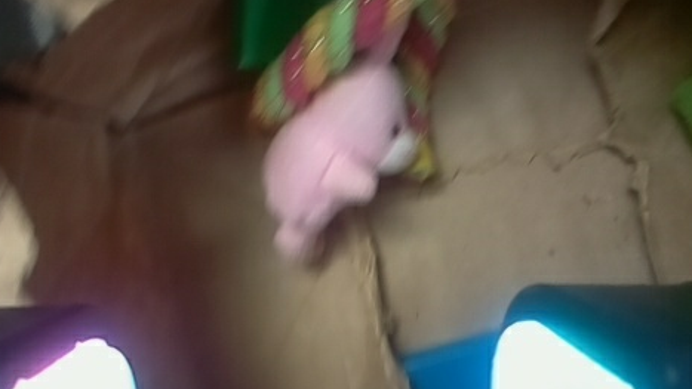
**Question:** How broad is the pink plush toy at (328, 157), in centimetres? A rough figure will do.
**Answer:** Probably around 4cm.

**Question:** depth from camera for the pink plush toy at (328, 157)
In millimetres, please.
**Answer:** 162mm.

